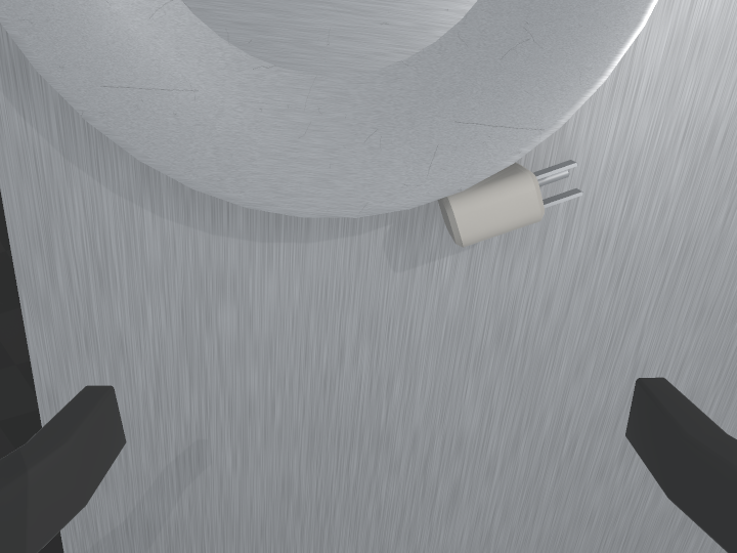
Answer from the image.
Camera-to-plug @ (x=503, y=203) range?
roughly 8.5 inches
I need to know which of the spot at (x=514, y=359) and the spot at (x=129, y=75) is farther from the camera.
the spot at (x=514, y=359)
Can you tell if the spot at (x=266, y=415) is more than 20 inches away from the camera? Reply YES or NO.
NO
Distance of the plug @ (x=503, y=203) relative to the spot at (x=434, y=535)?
roughly 8.5 inches
